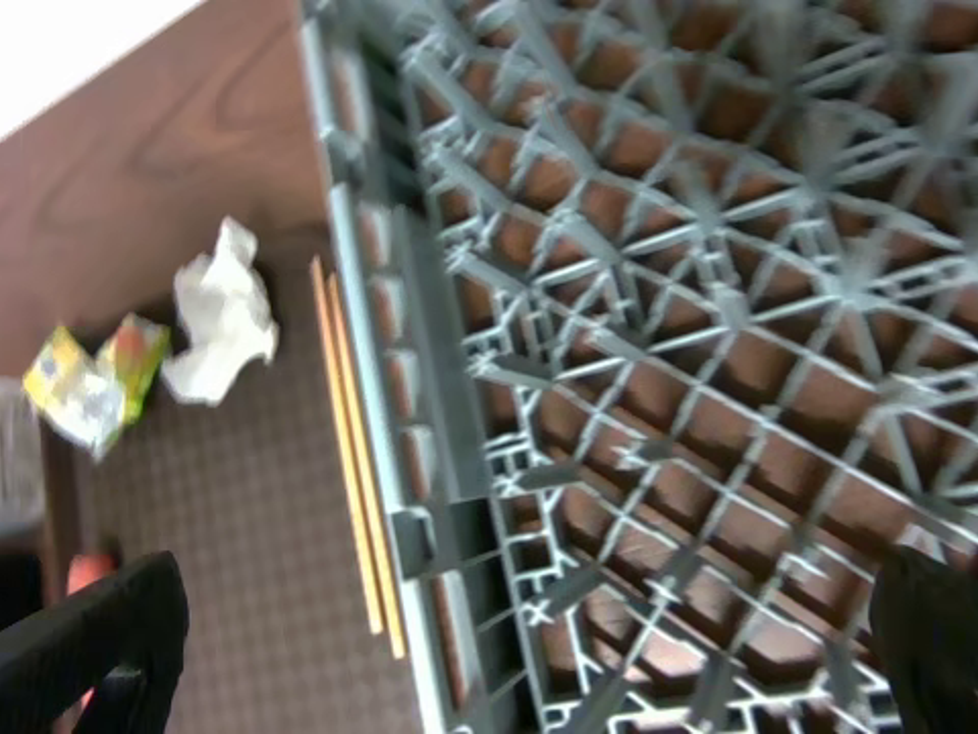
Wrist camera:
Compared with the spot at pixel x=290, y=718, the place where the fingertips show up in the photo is higher.
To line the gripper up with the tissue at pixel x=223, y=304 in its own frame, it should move 21.1 centimeters left and 7.6 centimeters down.
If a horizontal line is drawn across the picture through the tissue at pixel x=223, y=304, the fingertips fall below it.
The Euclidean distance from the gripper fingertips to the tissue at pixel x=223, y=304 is 41.0 centimeters.
